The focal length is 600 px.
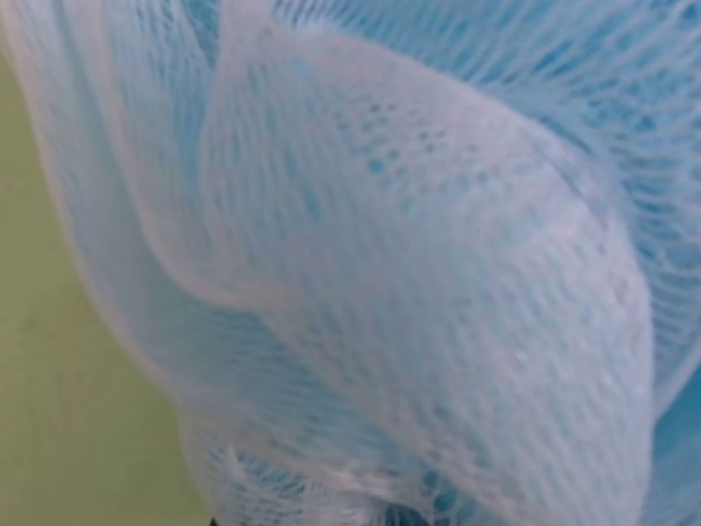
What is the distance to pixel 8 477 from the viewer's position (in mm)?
177

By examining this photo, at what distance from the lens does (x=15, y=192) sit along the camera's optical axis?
181mm

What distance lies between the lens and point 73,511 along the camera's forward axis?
0.589 feet

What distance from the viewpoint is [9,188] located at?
7.12 inches

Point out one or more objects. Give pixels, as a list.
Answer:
- pouf (467,263)

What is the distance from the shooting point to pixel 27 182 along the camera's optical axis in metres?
0.18

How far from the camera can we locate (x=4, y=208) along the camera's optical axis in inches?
7.09

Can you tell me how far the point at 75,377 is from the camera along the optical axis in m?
0.18

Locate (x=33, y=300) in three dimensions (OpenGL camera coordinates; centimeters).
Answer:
(-9.6, -1.1, -18.0)

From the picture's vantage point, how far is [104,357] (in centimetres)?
18.3
